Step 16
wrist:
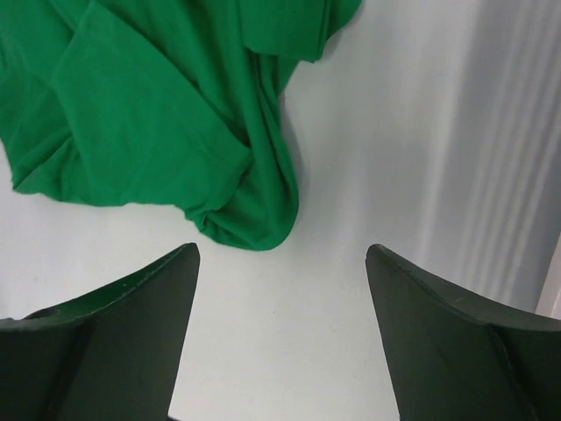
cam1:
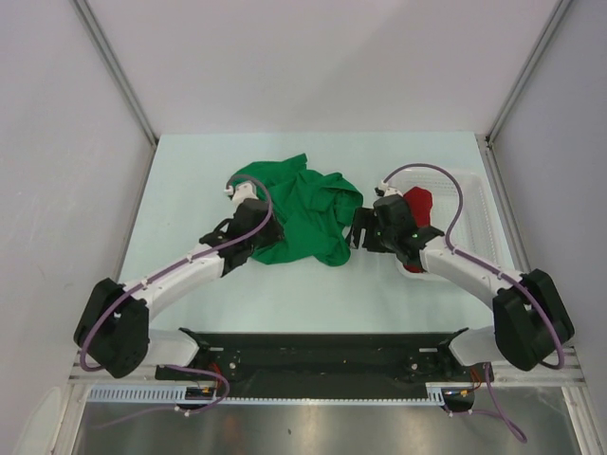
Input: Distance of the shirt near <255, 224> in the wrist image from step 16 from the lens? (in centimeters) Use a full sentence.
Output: From the look of it, the shirt near <255, 224> in the wrist image from step 16 is 23.9 cm from the camera.
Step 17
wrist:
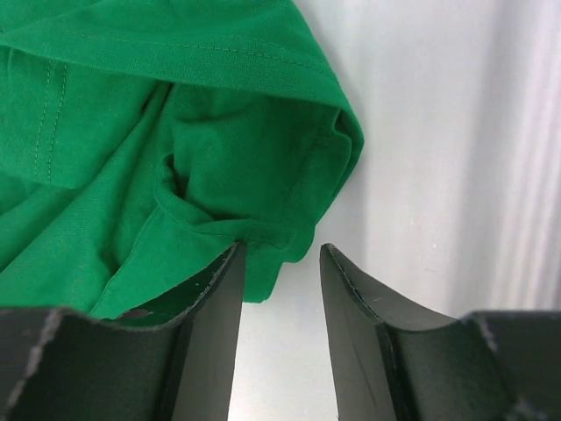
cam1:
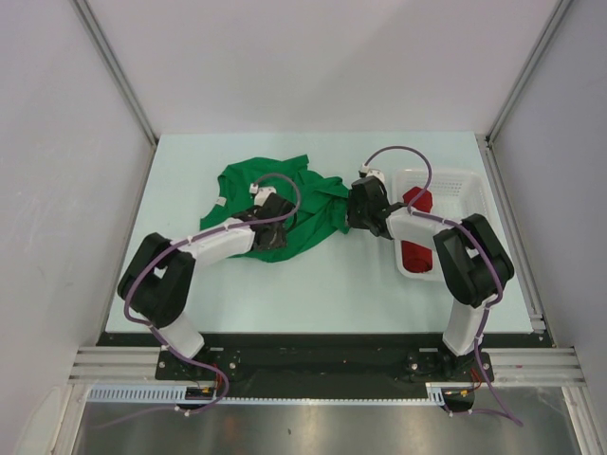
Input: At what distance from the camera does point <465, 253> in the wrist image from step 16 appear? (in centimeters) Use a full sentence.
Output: The camera depth at point <465, 253> in the wrist image from step 16 is 20.0 cm.
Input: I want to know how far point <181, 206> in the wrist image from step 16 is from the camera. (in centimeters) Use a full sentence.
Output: Along the camera's viewing axis, point <181, 206> in the wrist image from step 16 is 24.5 cm out.
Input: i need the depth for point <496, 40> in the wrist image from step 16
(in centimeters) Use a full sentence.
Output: The estimated depth of point <496, 40> in the wrist image from step 16 from the camera is 17.7 cm.
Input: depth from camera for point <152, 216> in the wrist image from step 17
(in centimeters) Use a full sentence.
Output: The image puts point <152, 216> in the wrist image from step 17 at a depth of 18.1 cm.
